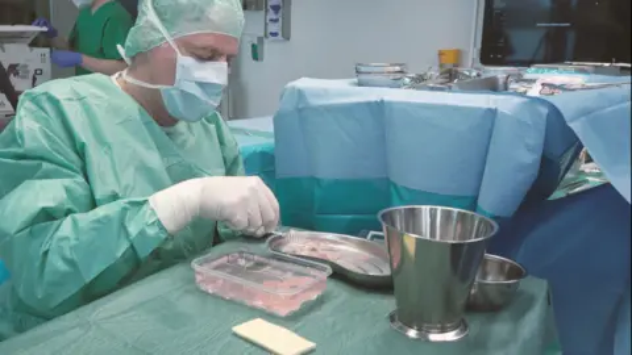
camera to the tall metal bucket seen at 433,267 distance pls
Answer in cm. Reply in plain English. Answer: The camera is separated from the tall metal bucket seen at 433,267 by 104.7 cm.
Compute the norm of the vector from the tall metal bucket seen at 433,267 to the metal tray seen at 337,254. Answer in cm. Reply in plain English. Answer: Taking depth into account, the tall metal bucket seen at 433,267 and the metal tray seen at 337,254 are 30.7 cm apart.
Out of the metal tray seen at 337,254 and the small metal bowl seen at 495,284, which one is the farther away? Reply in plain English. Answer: Of the metal tray seen at 337,254 and the small metal bowl seen at 495,284, the one sitting further away is the metal tray.
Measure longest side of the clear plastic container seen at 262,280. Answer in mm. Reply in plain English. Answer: End to end, the clear plastic container seen at 262,280 spans about 171 mm.
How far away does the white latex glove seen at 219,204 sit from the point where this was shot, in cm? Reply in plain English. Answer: The distance between the lens and the white latex glove seen at 219,204 is 131.1 cm.
